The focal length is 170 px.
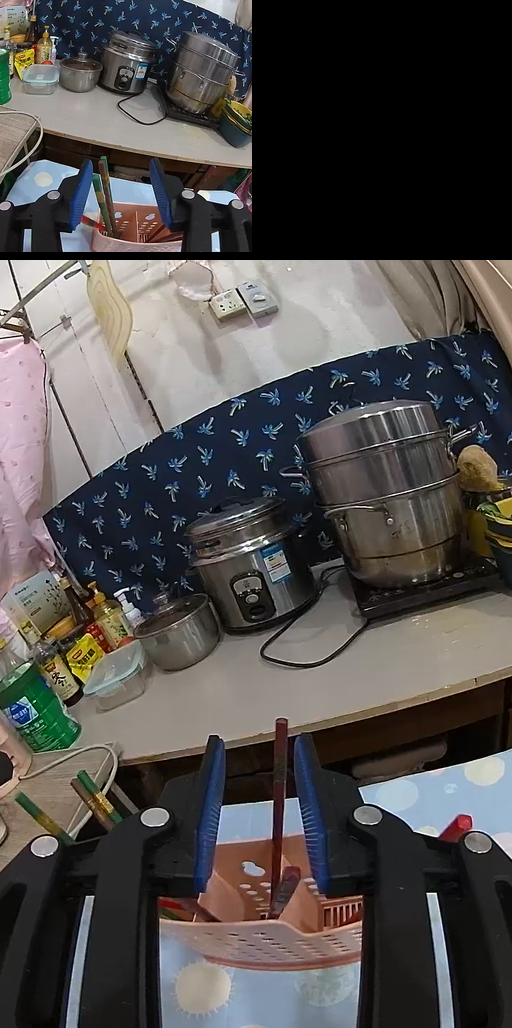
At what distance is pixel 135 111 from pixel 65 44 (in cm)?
63.8

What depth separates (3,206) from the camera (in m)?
0.062

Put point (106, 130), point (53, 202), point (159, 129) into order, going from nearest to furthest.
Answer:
point (53, 202)
point (106, 130)
point (159, 129)

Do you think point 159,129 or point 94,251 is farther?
point 159,129

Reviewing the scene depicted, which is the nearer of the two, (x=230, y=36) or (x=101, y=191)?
(x=101, y=191)

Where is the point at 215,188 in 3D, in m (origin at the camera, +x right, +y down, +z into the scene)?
(0.564, 0.398, 0.912)

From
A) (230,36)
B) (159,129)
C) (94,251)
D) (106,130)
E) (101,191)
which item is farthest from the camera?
(230,36)

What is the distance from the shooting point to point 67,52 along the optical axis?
0.941m

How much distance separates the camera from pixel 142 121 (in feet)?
2.083

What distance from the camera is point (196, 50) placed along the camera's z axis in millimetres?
568

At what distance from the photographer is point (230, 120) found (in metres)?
0.643

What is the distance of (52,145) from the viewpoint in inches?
25.36

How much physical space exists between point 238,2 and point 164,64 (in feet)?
2.484

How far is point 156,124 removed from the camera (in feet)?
2.130

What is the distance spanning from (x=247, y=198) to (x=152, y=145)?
76.4 centimetres

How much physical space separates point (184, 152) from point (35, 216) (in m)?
0.550

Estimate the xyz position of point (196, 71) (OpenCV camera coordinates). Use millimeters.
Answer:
(276, -209, 597)

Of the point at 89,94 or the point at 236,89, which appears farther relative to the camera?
the point at 236,89

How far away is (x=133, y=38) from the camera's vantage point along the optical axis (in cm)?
64.0

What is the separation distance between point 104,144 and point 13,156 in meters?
0.262

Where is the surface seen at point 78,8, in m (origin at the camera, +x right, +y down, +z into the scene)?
(-0.257, -0.647, 0.754)

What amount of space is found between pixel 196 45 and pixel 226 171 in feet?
2.115

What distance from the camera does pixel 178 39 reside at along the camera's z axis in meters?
0.844
